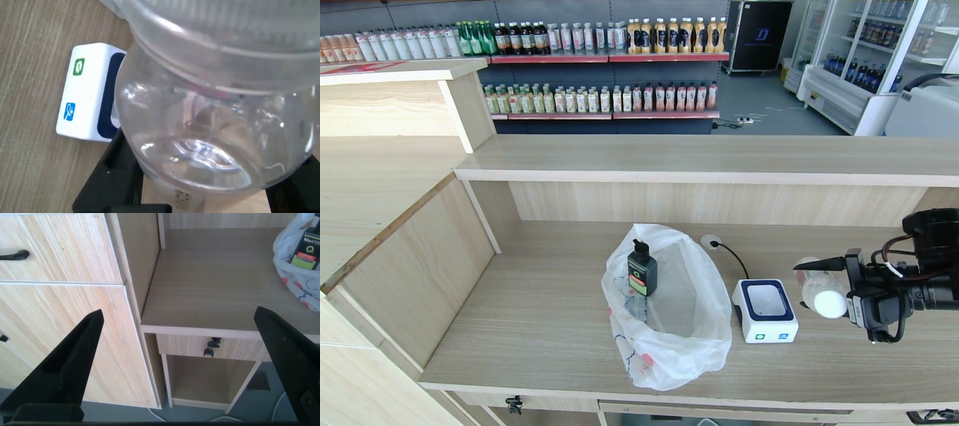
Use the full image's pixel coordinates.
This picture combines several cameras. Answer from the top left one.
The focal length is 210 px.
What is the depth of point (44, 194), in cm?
21.6
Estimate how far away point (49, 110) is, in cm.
21.6
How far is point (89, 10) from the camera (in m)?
0.242
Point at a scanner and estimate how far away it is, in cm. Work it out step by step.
Location: (90, 96)
Edges: (84, 139), (103, 43)
Size in the image = sqrt((103 - 84)^2 + (139 - 43)^2) = 98 px
True size: about 9.4 cm
Distance from the camera = focal length * true size / size in the image = 210 * 9.4 / 98 = 20.1 cm
